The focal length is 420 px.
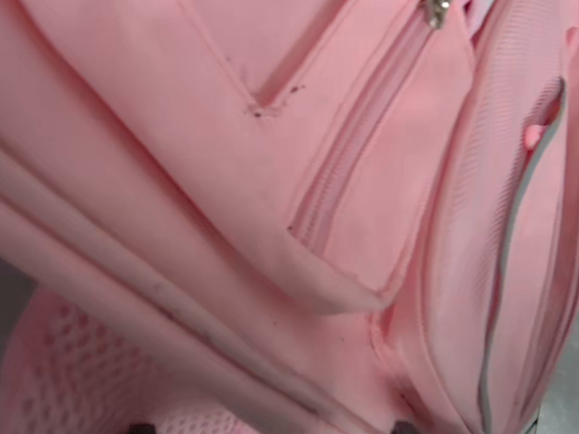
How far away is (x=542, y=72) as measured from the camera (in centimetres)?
20.6

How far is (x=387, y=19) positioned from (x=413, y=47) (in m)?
0.014

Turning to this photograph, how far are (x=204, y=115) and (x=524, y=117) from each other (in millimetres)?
173

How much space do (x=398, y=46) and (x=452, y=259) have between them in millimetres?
72

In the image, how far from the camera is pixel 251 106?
83 mm

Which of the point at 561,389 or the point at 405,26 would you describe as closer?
the point at 405,26

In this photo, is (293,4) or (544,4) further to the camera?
(544,4)

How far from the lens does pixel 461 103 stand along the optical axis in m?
0.147

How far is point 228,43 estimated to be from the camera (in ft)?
0.263

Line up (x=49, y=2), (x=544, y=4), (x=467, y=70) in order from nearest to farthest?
(x=49, y=2) < (x=467, y=70) < (x=544, y=4)

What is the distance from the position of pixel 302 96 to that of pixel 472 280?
11.5 cm

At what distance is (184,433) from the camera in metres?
0.103

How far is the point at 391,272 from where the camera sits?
0.396 feet

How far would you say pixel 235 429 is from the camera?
4.43 inches

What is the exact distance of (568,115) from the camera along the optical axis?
24.7cm

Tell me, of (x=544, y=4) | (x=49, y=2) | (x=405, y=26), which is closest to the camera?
(x=49, y=2)

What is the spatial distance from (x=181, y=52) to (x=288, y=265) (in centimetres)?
4.5

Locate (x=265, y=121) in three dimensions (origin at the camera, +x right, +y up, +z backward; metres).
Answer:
(-0.005, 0.019, -0.085)

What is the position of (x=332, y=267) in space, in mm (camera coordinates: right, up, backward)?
(10, -11, -100)

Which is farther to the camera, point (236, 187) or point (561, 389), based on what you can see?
point (561, 389)

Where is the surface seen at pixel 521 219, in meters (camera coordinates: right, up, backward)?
(0.113, -0.001, -0.209)

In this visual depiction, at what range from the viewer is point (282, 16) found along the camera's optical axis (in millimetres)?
89

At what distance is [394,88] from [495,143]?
3.09 inches
